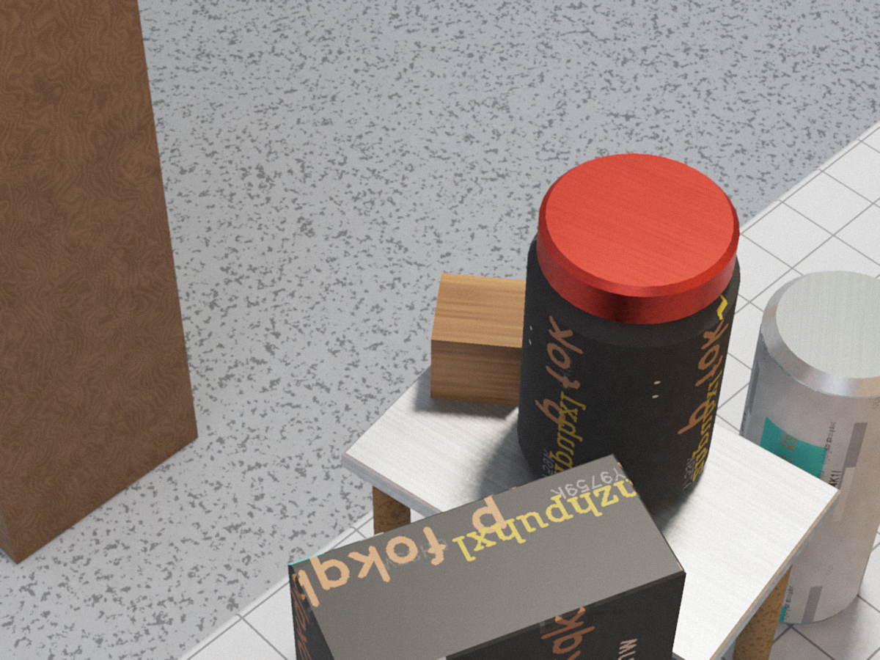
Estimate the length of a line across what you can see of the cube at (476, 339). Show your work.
Physical size ~ 4.0 cm
Edge pixels: (472, 401), (482, 276)
Size in pixels = sqrt((482 - 472)**2 + (401 - 276)**2) = 125 px
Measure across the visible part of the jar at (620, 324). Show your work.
Physical size ~ 5.9 cm
Edge pixels: (524, 307), (728, 344)
Size in pixels = sqrt((728 - 524)**2 + (344 - 307)**2) = 207 px
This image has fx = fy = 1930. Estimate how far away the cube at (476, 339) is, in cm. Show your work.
Depth = focal length * physical size / size in pixels = 1930 * 4.0 / 125 = 61.8 cm
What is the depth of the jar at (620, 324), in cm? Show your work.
Depth = focal length * physical size / size in pixels = 1930 * 5.9 / 207 = 55.0 cm
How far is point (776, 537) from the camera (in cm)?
58.6
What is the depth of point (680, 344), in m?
0.53
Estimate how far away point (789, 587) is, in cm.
66.4
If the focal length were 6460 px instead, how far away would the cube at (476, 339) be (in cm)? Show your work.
Depth = focal length * physical size / size in pixels = 6460 * 4.0 / 125 = 206.7 cm
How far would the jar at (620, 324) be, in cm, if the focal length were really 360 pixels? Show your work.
Depth = focal length * physical size / size in pixels = 360 * 5.9 / 207 = 10.3 cm
